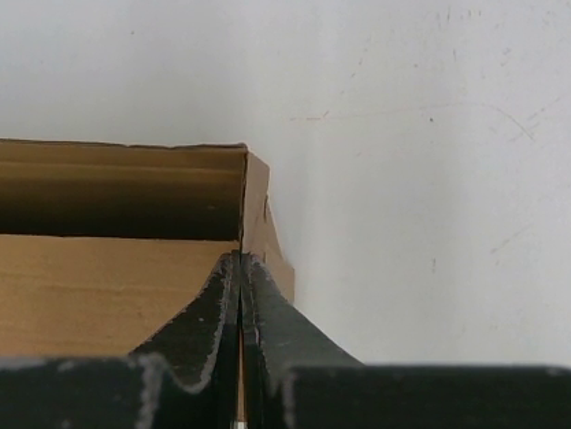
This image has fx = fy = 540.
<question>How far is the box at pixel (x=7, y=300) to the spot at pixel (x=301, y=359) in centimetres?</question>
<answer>Around 14.8 cm.</answer>
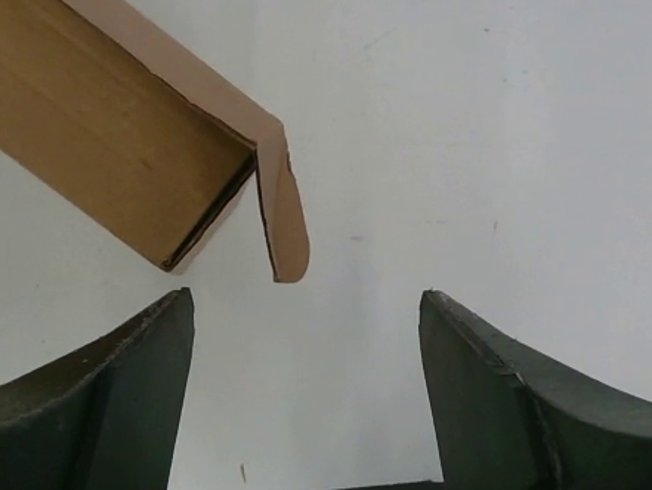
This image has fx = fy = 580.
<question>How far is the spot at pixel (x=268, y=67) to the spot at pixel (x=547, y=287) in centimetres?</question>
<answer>Around 25.3 cm.</answer>
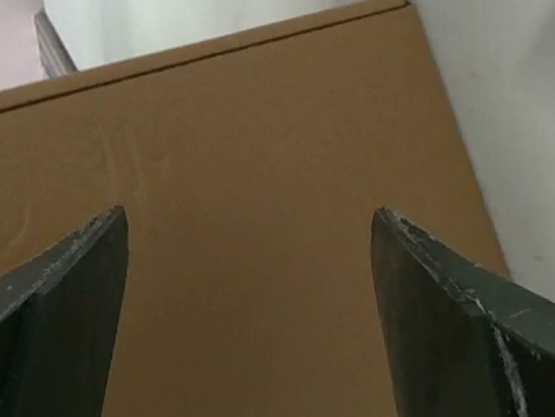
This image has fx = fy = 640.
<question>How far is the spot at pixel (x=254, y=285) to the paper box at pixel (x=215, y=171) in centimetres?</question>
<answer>Around 3.5 cm.</answer>
